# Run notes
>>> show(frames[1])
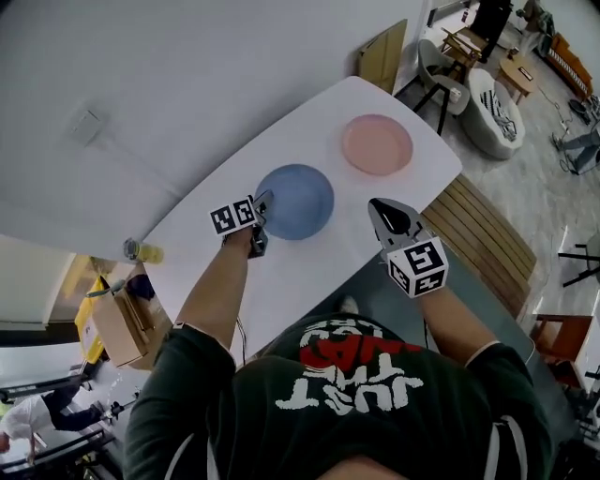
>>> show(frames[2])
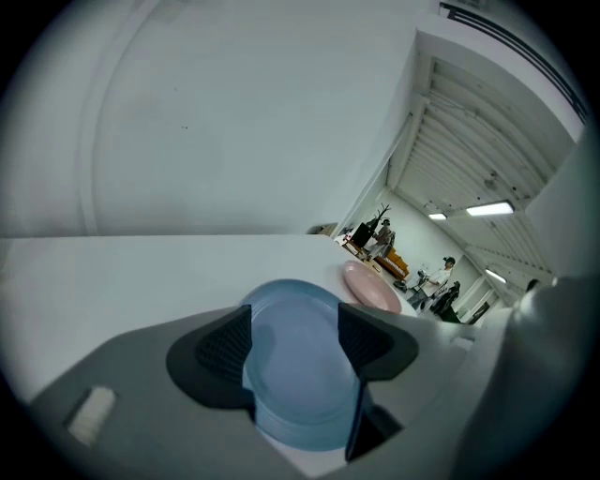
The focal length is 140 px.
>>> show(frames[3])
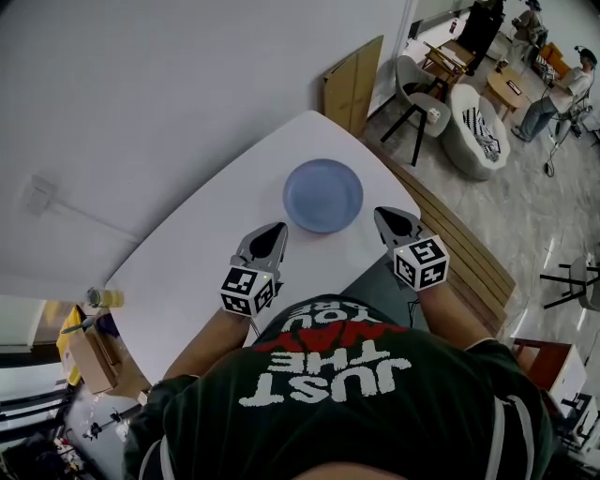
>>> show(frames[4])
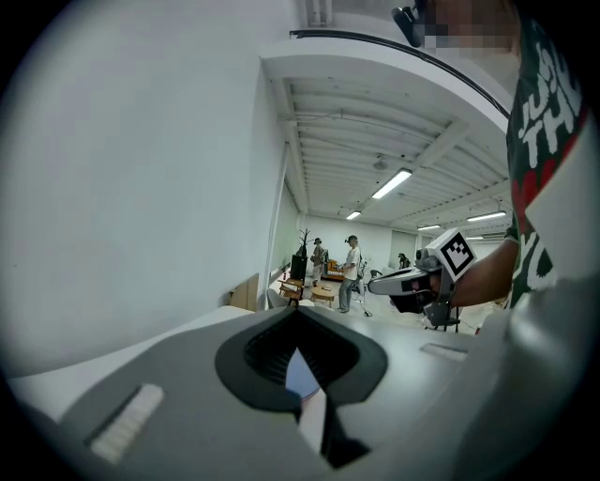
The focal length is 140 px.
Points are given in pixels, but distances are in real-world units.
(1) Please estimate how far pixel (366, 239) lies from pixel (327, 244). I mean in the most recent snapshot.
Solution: 1373 millimeters
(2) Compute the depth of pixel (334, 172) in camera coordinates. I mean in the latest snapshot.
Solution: 2715 millimeters
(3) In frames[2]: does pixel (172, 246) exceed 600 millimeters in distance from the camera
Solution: no
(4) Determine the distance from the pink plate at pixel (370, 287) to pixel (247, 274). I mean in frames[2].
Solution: 439 millimeters
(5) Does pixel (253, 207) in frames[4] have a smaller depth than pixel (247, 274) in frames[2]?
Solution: no
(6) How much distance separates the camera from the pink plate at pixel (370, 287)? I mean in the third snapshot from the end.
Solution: 480 millimeters
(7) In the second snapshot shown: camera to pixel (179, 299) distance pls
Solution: 167 millimeters
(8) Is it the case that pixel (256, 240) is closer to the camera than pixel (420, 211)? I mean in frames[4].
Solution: yes
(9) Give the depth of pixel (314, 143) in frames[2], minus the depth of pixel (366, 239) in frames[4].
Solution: -4041 millimeters
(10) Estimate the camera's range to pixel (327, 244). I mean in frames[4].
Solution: 4688 millimeters
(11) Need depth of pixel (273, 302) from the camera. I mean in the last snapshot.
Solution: 1552 millimeters
